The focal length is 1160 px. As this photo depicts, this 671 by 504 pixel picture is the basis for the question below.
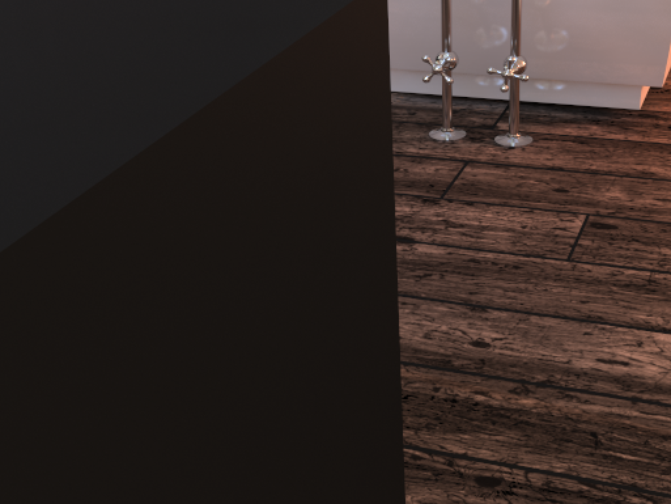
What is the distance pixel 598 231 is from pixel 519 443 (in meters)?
0.70

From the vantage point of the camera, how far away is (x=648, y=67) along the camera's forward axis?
2637 mm

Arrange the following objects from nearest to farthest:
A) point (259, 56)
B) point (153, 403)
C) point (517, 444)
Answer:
point (153, 403) → point (259, 56) → point (517, 444)

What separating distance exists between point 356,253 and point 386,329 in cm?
12

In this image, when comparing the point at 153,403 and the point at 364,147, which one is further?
the point at 364,147

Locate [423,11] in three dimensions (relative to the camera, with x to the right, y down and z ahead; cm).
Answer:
(21, -57, 272)

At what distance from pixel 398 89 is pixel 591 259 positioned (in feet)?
3.20

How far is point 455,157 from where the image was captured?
2587mm

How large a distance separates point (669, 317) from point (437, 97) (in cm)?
119

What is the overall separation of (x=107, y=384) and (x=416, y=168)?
6.65 feet

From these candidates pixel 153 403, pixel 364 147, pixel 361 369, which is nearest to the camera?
pixel 153 403

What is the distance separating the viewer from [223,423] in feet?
2.25

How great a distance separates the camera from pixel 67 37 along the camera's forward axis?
0.74 meters

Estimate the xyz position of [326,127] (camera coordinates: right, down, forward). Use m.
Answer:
(-0.01, -0.08, 0.77)

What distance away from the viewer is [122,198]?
0.54m

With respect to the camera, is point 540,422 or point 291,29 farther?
point 540,422

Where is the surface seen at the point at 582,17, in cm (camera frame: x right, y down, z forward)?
(55, -53, 259)

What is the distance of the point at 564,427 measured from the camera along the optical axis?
166 centimetres

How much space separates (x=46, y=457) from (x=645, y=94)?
2504mm

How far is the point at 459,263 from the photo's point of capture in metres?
2.12

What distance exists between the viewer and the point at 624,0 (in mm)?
2521

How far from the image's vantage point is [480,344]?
1870 mm

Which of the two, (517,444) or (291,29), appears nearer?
(291,29)
